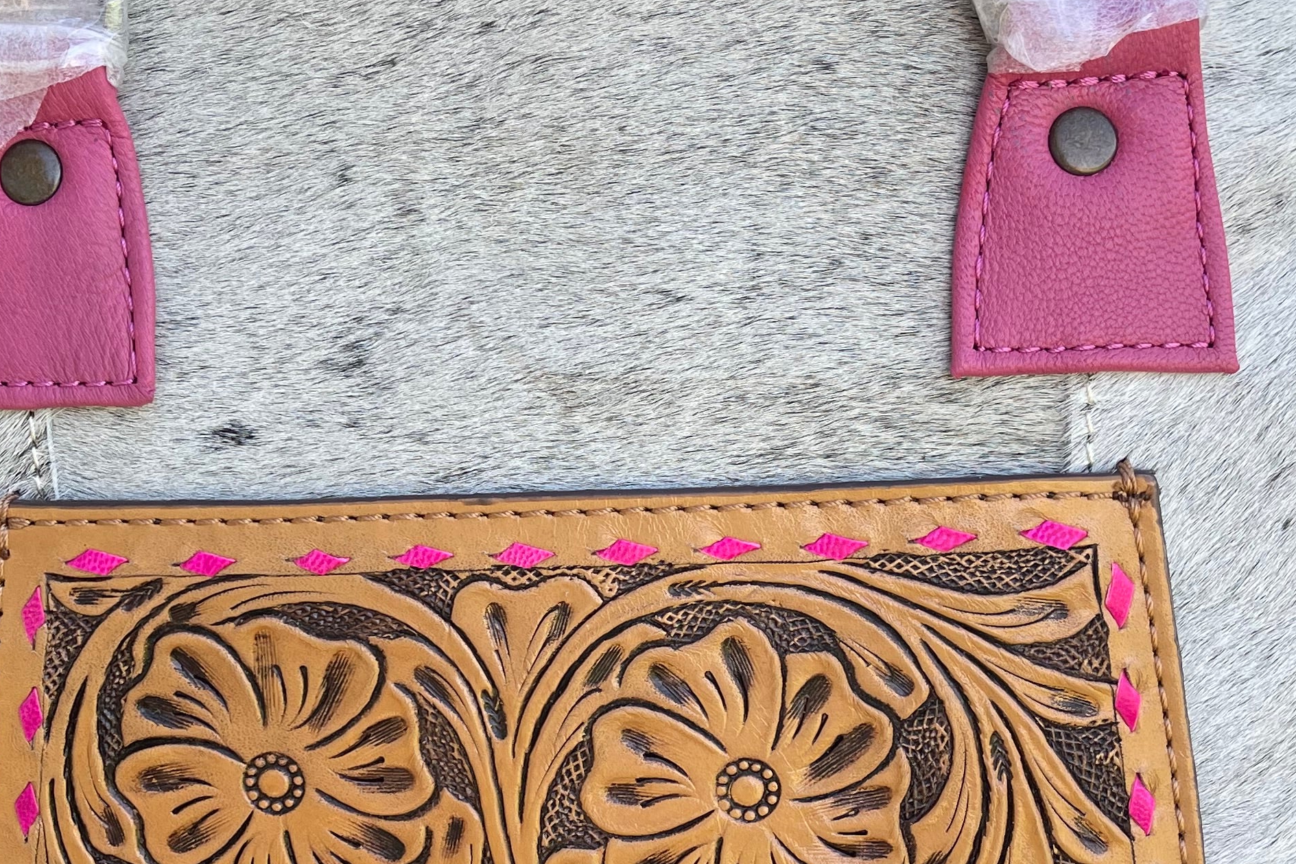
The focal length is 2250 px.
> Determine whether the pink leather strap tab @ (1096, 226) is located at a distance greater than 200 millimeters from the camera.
yep
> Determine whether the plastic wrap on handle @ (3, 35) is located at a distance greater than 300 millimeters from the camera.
yep
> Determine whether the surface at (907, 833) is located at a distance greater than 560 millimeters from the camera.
nope
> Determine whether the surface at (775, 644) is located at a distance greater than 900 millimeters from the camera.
nope
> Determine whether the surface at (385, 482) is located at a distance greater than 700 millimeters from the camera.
nope
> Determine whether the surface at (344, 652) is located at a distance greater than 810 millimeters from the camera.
nope
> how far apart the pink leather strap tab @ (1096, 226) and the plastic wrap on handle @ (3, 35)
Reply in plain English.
They're about 183 millimeters apart.
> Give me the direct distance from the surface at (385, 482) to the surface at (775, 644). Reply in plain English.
They're about 72 millimeters apart.
